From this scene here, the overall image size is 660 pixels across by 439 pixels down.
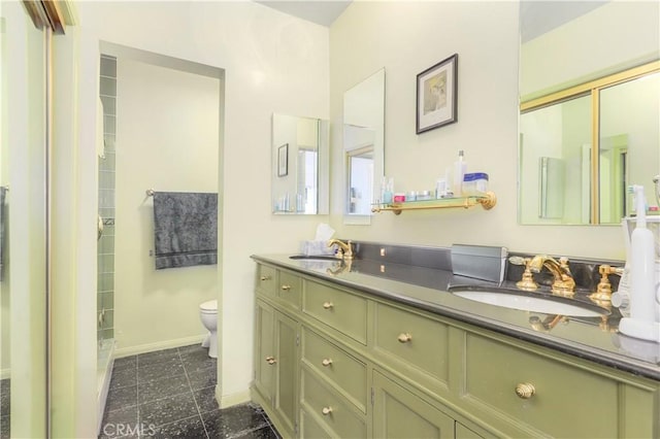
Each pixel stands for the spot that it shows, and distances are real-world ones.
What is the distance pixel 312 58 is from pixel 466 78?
4.35ft

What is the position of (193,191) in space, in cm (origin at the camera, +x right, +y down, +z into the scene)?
(-128, -27, 309)

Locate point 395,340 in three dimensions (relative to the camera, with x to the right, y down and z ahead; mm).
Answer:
(196, 362, 984)

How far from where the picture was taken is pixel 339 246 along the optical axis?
2.18m

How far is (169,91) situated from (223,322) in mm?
2129

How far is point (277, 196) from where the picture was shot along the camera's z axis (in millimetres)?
2266

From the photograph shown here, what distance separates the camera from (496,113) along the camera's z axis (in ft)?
4.42

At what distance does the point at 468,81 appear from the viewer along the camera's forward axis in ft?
4.81

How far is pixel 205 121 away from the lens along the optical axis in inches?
123

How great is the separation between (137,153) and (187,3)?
1379 mm

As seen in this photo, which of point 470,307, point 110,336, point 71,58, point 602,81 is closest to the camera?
point 470,307

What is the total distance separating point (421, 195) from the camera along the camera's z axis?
1607 millimetres

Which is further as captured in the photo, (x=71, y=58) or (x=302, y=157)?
(x=302, y=157)

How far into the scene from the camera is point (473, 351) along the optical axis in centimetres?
76

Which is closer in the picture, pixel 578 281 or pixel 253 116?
pixel 578 281

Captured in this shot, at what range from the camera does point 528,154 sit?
1245 millimetres

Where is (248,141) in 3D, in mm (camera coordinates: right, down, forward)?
(-539, -512, 2166)

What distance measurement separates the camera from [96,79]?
1714mm

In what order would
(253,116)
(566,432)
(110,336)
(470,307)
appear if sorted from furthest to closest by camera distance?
(110,336)
(253,116)
(470,307)
(566,432)

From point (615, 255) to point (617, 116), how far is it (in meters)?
0.43

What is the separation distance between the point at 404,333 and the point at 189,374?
2127 millimetres

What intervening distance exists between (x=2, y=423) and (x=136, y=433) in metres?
0.73
